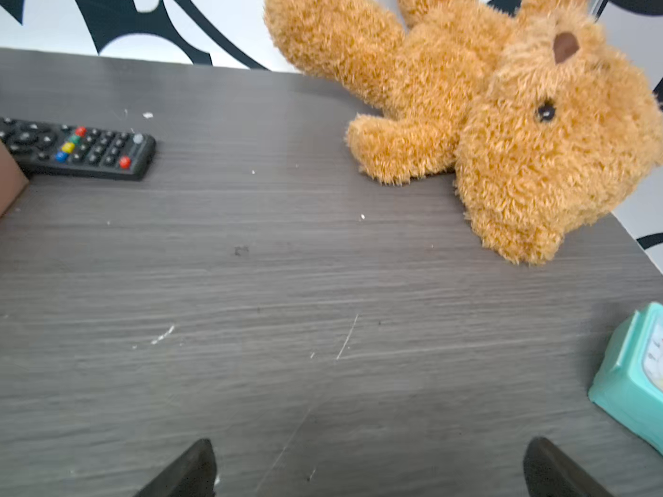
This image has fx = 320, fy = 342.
1. Tool tip moves 20 centimeters along its heading. Still short of the black remote seen at x=50, y=148 afterwards?
A: Yes
B: No
B
2. Operator question: how far should I jog the arm left/right and up/down to center on the black remote seen at x=50, y=148?
A: 21.5 centimeters right, then 6.0 centimeters down
B: 21.5 centimeters left, then 6.0 centimeters down
C: 21.5 centimeters left, then 6.0 centimeters up
D: 21.5 centimeters right, then 6.0 centimeters up
C
